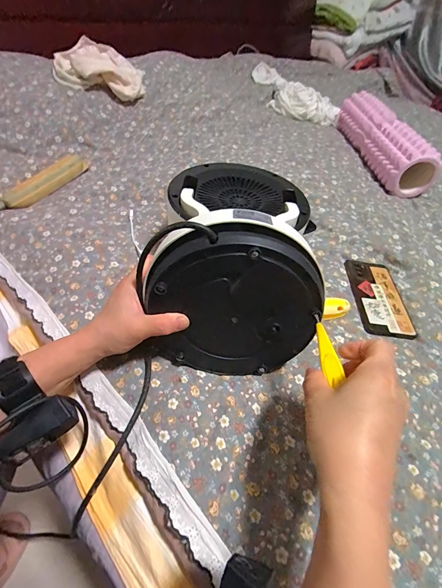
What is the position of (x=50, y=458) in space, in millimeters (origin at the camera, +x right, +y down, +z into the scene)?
(-211, 204, 385)

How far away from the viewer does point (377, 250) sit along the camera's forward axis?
0.582m

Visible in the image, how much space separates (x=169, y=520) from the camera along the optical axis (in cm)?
29.7

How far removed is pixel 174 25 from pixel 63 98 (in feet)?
2.750

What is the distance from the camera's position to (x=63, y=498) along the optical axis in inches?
14.65

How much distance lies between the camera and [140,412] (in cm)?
36.4

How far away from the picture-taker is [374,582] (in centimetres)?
16.9

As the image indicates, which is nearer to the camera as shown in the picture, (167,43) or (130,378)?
(130,378)

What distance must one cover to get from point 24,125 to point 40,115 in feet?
0.145

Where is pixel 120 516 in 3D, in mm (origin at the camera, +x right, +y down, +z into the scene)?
(-109, 241, 336)

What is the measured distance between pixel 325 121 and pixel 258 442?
3.439 ft

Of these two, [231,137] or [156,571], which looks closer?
[156,571]

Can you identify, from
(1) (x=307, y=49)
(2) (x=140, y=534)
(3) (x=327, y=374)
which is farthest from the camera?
(1) (x=307, y=49)

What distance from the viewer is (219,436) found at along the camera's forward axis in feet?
1.098

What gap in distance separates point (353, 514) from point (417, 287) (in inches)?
17.76

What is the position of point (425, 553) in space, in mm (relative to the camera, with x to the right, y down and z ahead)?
(185, 235, 280)

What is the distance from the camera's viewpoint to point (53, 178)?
0.607m

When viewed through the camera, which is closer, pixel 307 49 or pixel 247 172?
pixel 247 172

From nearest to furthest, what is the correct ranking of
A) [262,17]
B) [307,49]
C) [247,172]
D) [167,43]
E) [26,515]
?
[247,172] → [26,515] → [167,43] → [262,17] → [307,49]

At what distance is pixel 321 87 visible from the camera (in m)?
1.310

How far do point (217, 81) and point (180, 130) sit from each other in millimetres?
281

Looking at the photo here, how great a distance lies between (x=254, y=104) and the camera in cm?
104.0

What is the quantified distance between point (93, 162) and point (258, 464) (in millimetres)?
683
